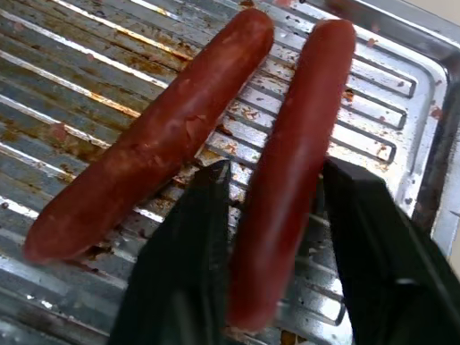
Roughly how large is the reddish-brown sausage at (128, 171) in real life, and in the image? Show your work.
True size ≈ 9.5 cm
Edge pixels: (40, 261), (273, 27)
Size in pixels = √((273 - 40)² + (261 - 27)²) = 330 px
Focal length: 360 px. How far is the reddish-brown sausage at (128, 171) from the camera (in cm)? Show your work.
Distance from the camera = focal length · true size / size in pixels = 360 · 9.5 / 330 = 10.4 cm
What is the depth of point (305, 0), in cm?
13.3
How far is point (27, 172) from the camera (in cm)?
10.3
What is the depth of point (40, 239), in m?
0.088
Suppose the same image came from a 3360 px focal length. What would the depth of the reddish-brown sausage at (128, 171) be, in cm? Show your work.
Distance from the camera = focal length · true size / size in pixels = 3360 · 9.5 / 330 = 96.7 cm
